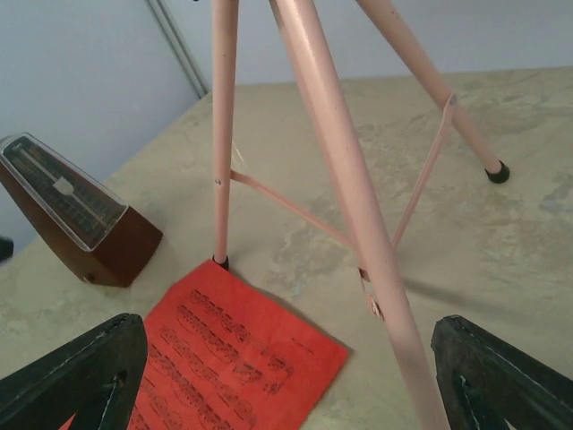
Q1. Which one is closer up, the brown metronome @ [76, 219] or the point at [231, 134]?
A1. The closer one is the point at [231, 134].

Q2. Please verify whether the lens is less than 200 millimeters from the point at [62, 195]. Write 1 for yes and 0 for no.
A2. 0

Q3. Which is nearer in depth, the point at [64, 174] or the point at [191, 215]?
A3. Closer: the point at [64, 174]

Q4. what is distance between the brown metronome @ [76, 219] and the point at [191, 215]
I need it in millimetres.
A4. approx 148 millimeters

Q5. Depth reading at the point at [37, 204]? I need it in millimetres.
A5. That's 377 millimeters.

